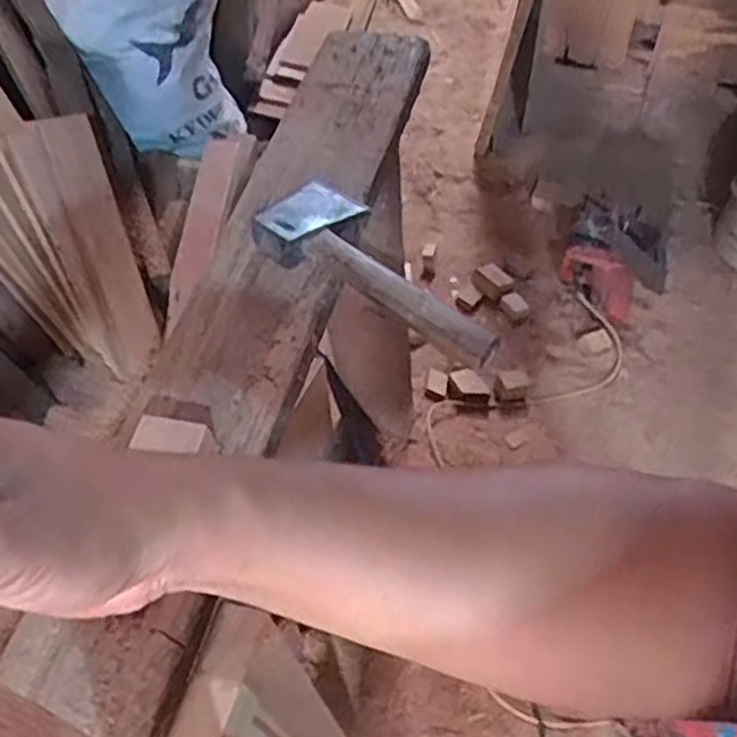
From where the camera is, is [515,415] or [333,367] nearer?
[333,367]

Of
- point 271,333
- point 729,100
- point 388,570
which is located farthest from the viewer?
point 729,100

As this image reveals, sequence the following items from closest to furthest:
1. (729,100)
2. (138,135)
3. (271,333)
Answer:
(271,333) < (138,135) < (729,100)

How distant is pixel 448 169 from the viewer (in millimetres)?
2072

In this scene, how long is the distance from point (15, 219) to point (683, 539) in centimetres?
114.8

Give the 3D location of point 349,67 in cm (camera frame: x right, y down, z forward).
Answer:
(-2.1, -34.4, 90.1)

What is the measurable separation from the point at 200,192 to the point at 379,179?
71.9 centimetres

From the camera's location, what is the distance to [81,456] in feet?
0.913

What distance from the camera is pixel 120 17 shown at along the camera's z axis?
1396 millimetres

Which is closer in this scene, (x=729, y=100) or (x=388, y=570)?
(x=388, y=570)

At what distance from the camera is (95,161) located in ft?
4.163

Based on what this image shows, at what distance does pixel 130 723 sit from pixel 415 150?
173.2 centimetres

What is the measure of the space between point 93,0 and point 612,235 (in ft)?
3.621

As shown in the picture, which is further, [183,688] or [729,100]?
[729,100]

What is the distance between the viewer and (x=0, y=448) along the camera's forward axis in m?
0.263

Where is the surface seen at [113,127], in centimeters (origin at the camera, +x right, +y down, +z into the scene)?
(-49.9, -47.2, 154.7)

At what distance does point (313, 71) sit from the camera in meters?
0.912

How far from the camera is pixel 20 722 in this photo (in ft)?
1.033

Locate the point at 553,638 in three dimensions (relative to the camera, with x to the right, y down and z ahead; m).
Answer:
(0.074, 0.108, 0.316)

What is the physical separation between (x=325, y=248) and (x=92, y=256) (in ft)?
2.342

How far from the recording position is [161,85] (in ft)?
5.035

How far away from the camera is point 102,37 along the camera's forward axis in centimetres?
140.8

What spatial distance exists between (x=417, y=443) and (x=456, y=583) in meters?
1.130
